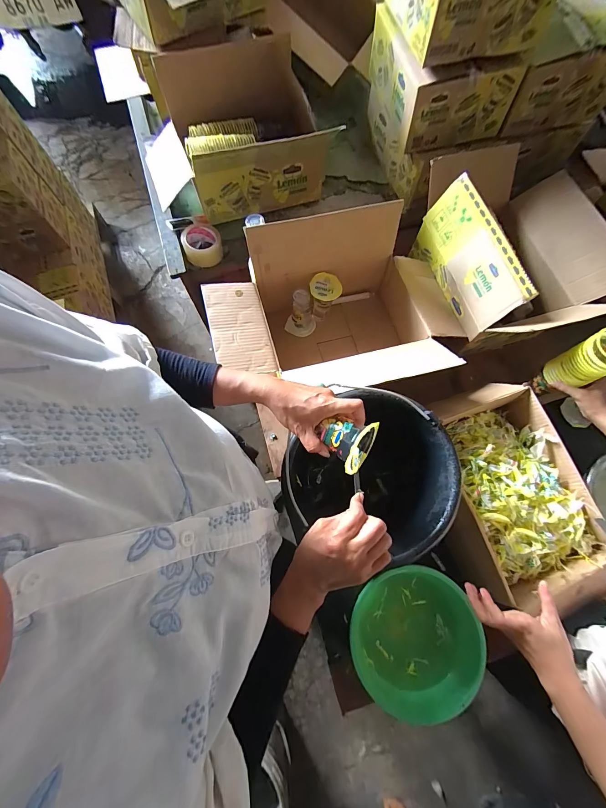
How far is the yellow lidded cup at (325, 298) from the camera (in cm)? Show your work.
Edge pixels: (320, 272), (320, 320)
Actual size ≈ 11.9 cm
Apparent size = 320 - 272 = 48 px
Focal length ≈ 300 px
Depth = focal length * actual size / apparent size = 300 * 11.9 / 48 = 74.4 cm
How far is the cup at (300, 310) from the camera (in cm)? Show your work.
Edge pixels: (307, 291), (295, 336)
Actual size ≈ 11.7 cm
Apparent size = sqrt((307 - 295)^2 + (336 - 291)^2) = 47 px
Depth = focal length * actual size / apparent size = 300 * 11.7 / 47 = 74.7 cm
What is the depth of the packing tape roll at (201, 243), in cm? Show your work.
Edge pixels: (201, 223), (201, 268)
Actual size ≈ 12.0 cm
Apparent size = 268 - 223 = 45 px
Depth = focal length * actual size / apparent size = 300 * 12.0 / 45 = 80.0 cm
